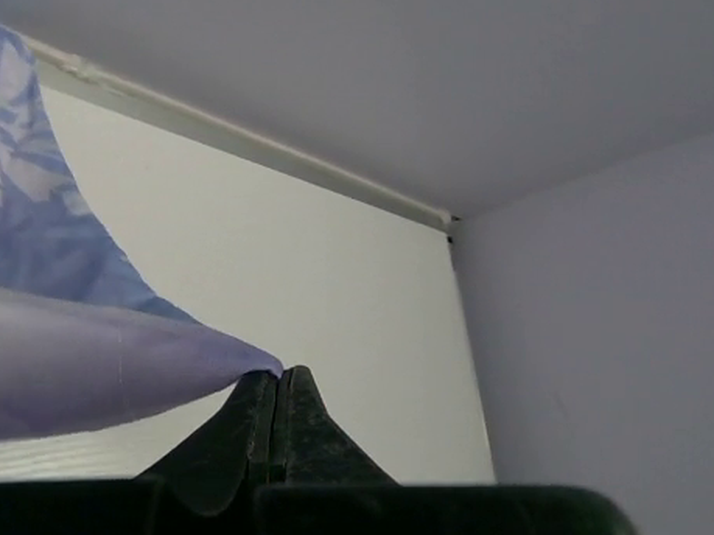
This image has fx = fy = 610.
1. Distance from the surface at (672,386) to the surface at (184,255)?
0.541 m
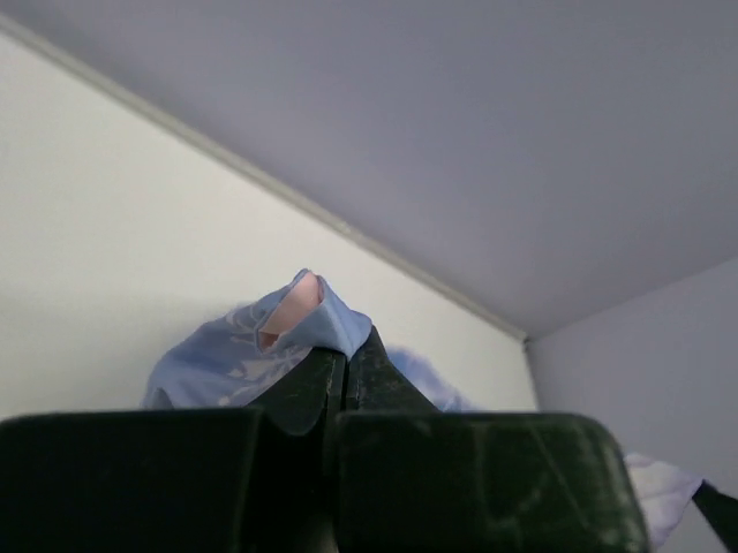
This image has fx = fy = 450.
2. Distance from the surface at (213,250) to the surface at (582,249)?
0.612 m
